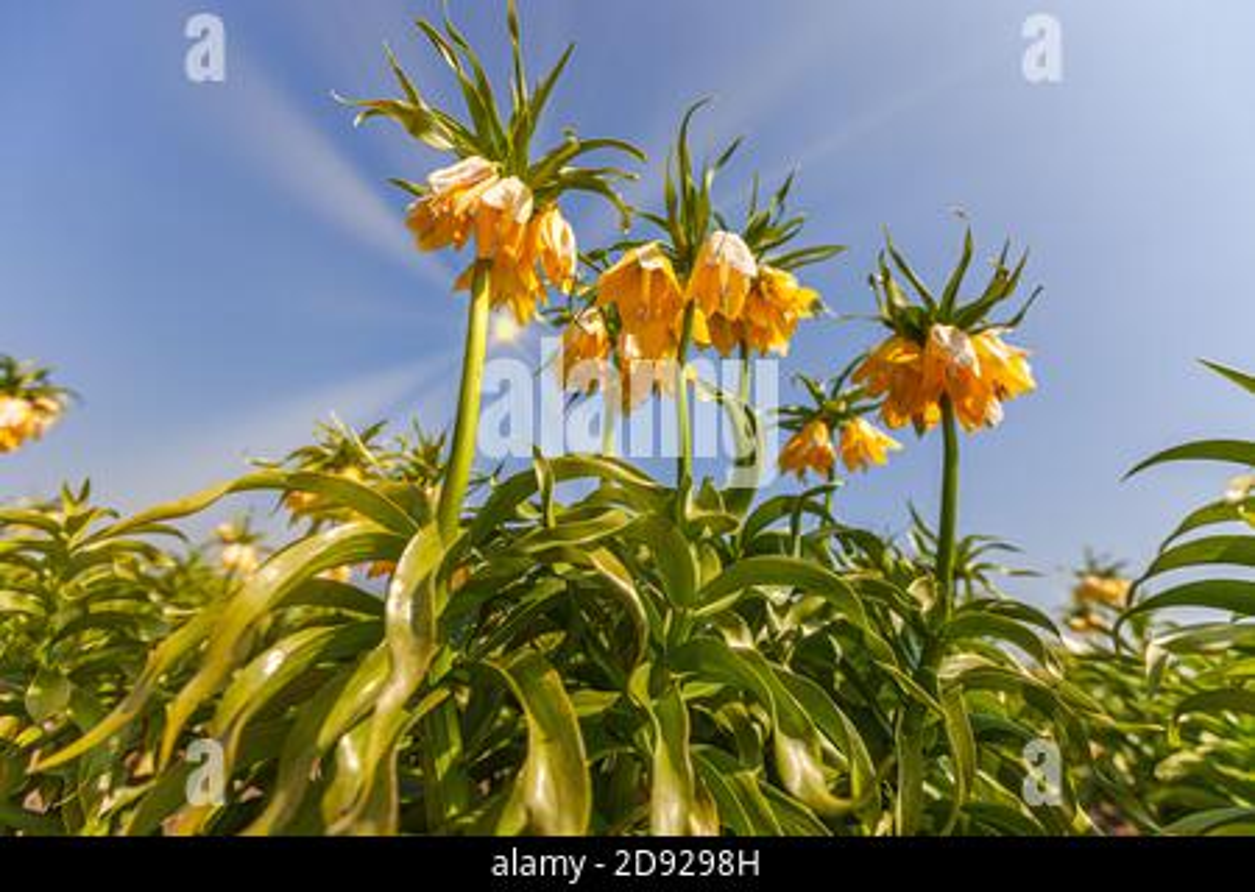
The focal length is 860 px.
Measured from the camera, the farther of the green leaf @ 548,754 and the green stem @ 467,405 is the green stem.
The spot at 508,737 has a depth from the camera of 25.4 inches.
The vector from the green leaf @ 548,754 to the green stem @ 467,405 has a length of 10.2 inches.
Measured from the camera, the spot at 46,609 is 33.0 inches away.
